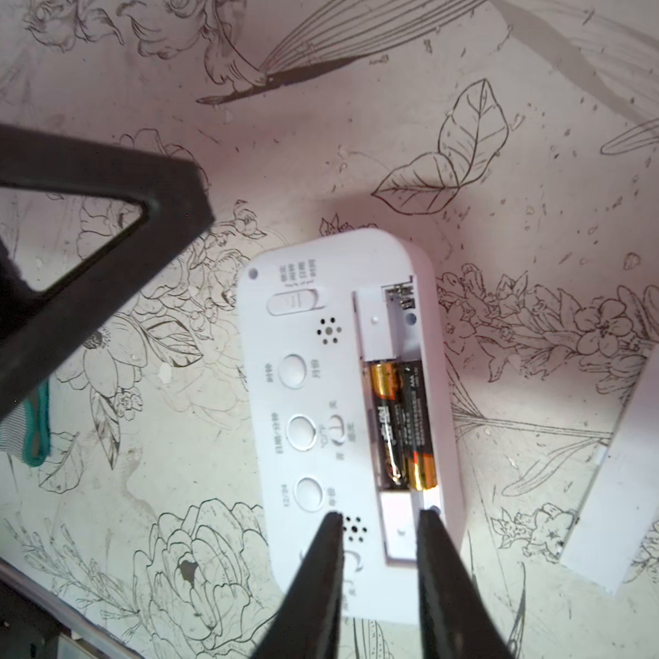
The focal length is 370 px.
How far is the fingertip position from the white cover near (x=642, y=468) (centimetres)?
around 11.6 cm
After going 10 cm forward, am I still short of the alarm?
no
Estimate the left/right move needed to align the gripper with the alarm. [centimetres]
left: 1.1 cm
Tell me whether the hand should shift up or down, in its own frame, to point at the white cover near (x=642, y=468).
down
